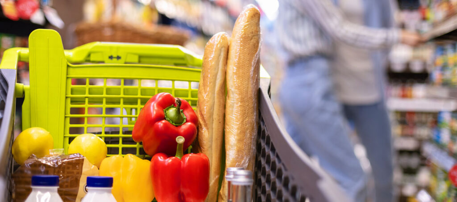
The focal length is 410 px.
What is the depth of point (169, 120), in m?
1.051
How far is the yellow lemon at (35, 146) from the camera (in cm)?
96.0
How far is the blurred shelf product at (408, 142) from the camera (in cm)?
432.0
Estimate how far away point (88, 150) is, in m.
1.030
